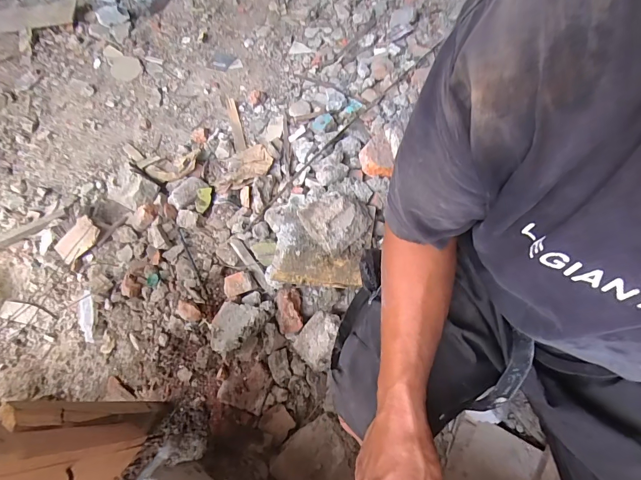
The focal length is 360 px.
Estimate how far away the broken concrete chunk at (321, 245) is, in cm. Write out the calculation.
Edges: (277, 239), (373, 239)
Physical size ≈ 21.1 cm
Size in pixels = 373 − 277 = 96 px
Distance from the camera = focal length × physical size ÷ size in pixels = 360 × 21.1 ÷ 96 = 79.1 cm
